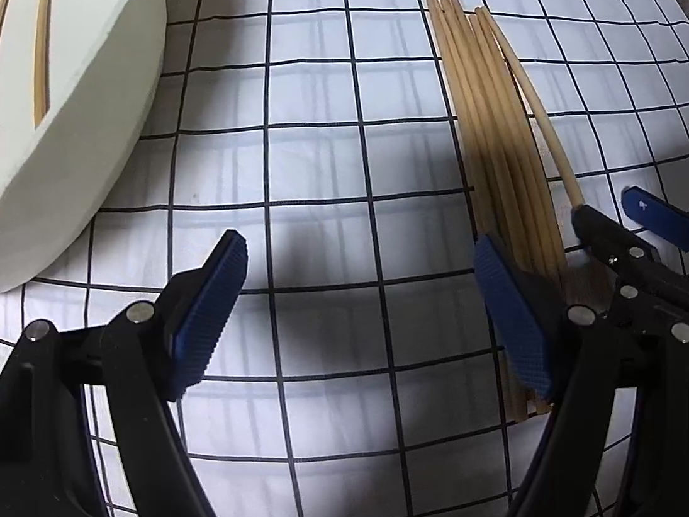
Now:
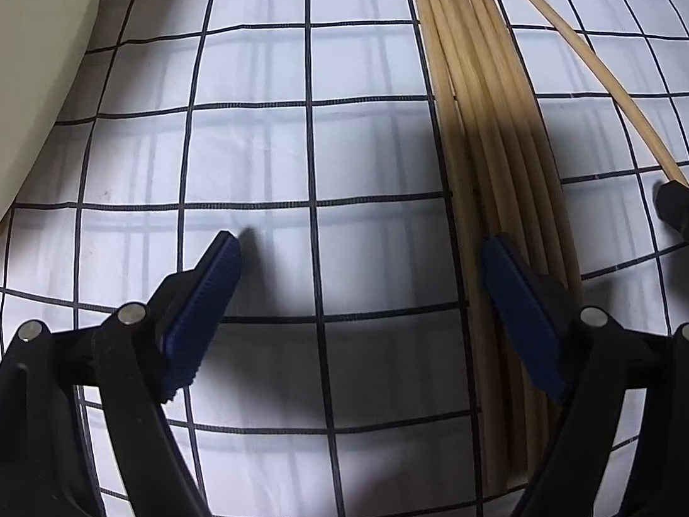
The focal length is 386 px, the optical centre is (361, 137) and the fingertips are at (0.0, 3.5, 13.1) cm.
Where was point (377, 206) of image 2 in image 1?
[417, 199]
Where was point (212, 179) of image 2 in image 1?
[290, 182]
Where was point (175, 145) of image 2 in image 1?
[255, 156]
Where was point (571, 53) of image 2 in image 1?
[555, 80]
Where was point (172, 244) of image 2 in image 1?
[261, 235]
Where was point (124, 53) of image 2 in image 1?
[196, 78]
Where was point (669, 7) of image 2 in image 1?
[639, 36]
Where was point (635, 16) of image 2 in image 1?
[608, 46]
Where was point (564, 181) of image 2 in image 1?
[551, 182]
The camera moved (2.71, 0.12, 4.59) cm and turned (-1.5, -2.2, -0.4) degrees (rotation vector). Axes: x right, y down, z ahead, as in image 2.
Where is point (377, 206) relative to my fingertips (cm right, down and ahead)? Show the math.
Same point in image 1: (417, 199)
Lens distortion: small
With the camera's turn undone = (417, 199) rotated by (1.5, 2.2, 0.4) degrees = (432, 189)
Parallax in x = 432 - 377 = 55 px
Pixels from centre = 432 - 361 = 71 px
Depth = (focal length * move right - pixels from centre * move ahead) / parallax = (386 * 2.71 - 71 * 4.59) / 55 = (1046.06 - 325.89) / 55 = 720.17 / 55 = 13.1 cm
Right of the camera = (x - centre x) * depth / focal length = (377 - 361) * 13.1 / 386 = 0.5 cm
Down from the camera = (y - centre y) * depth / focal length = (206 - 137) * 13.1 / 386 = 2.3 cm
From the fingertips = (right, down, depth) - fingertips = (0.5, 2.3, 13.1) - (0.0, 3.5, 13.1) = (0.5, -1.2, 0.0) cm
Between the fingers? maybe
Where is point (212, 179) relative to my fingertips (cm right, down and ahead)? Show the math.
Same point in image 1: (290, 182)
Lens distortion: too large to triangulate
Estimated depth ≈ 12.9 cm
Right of the camera ≈ -5.3 cm
Down from the camera ≈ 1.5 cm
From the fingertips = (right, down, depth) - fingertips = (-5.3, 1.5, 12.9) - (0.0, 3.5, 13.1) = (-5.3, -2.0, -0.2) cm
Between the fingers? no
